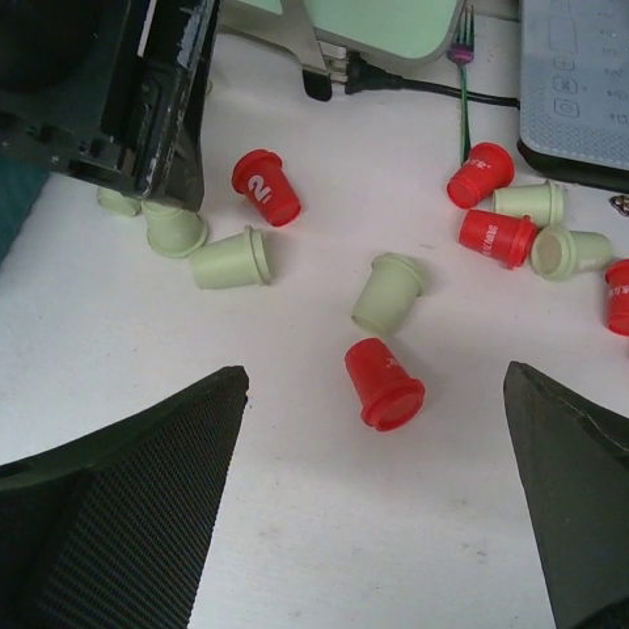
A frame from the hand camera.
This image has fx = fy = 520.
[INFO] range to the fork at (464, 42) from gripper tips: 0.41 m
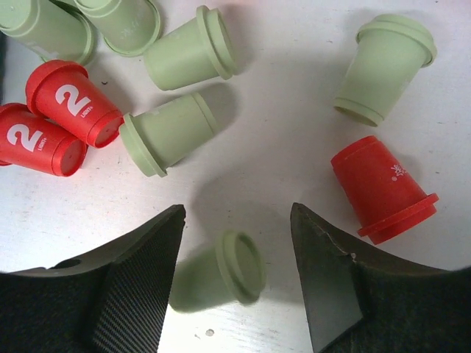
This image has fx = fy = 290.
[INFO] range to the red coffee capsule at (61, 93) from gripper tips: 0.10 m
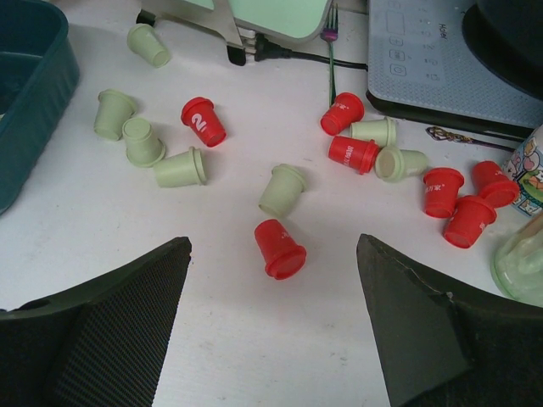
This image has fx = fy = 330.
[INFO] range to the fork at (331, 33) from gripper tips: 0.40 m
